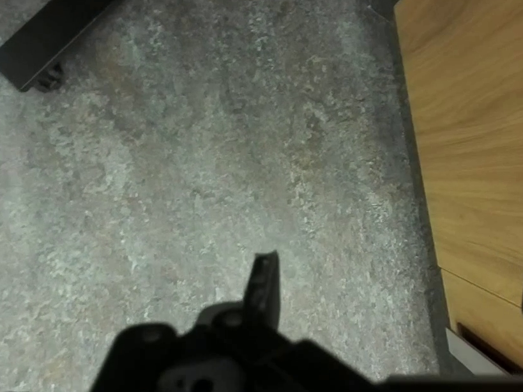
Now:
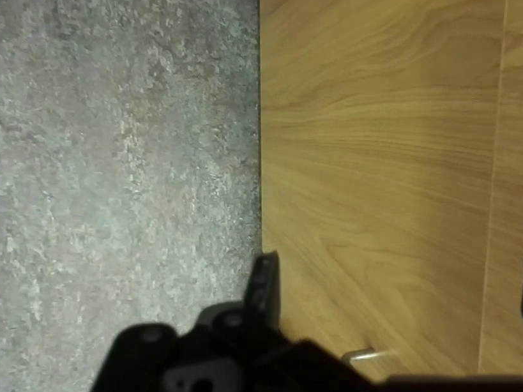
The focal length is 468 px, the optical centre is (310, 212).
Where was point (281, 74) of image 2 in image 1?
[442, 97]
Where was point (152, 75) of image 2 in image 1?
[310, 126]
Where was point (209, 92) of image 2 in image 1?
[359, 131]
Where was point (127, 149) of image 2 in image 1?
[298, 195]
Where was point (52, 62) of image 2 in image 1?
[230, 134]
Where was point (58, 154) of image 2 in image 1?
[245, 210]
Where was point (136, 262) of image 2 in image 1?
[321, 294]
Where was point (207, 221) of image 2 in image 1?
[375, 248]
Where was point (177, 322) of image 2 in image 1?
[364, 346]
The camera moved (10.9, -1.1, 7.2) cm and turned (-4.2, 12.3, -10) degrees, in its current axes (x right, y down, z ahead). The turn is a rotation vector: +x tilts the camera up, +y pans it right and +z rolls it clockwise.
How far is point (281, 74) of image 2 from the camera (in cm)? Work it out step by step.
Match in image 1: (442, 97)
Lens distortion: small
With the camera's turn undone = (442, 97) rotated by (4.2, -12.3, 10) degrees = (360, 81)
Shift in x = 360 - 281 = 79 px
Pixels from centre = 360 - 310 = 50 px
Depth = (focal length · move right - pixels from centre · move ahead) / shift = (468 · 10.9 - 50 · 7.2) / 79 = (5101.2 - 360) / 79 = 4741.2 / 79 = 60.0 cm
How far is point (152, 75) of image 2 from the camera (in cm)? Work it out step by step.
Match in image 1: (310, 126)
Lens distortion: small
With the camera's turn undone = (310, 126) rotated by (4.2, -12.3, 10) degrees = (226, 80)
Shift in x = 226 - 152 = 74 px
Pixels from centre = 226 - 310 = -84 px
Depth = (focal length · move right - pixels from centre · move ahead) / shift = (468 · 10.9 - (-84) · 7.2) / 74 = (5101.2 - (-604.8)) / 74 = 5706 / 74 = 77.1 cm
